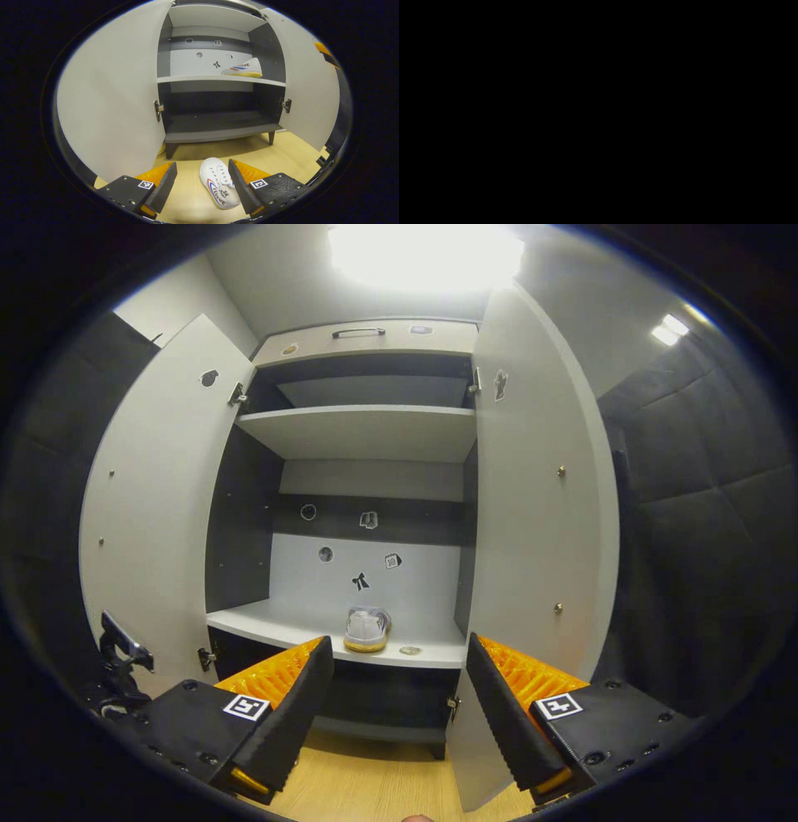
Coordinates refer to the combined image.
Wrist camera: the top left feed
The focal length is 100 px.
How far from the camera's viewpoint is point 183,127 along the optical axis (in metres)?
0.373

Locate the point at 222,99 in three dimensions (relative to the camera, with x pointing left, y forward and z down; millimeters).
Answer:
(-129, 546, -90)

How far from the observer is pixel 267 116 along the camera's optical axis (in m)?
0.424

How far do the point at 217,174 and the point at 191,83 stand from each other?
0.488m

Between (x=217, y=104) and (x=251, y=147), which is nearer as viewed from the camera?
(x=251, y=147)

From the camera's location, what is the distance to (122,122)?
0.116 m

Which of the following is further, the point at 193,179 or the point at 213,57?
the point at 213,57

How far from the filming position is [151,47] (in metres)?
0.189

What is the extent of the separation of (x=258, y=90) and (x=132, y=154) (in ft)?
2.081

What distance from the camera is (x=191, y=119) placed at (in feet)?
1.454

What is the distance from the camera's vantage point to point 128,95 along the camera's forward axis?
134mm

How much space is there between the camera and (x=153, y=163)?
18.8 cm

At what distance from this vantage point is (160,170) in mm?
104

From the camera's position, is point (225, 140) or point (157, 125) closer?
point (157, 125)

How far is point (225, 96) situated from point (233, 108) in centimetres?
10.0

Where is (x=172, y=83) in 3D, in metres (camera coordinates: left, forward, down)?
(0.144, 0.505, -0.182)

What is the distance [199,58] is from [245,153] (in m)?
0.558
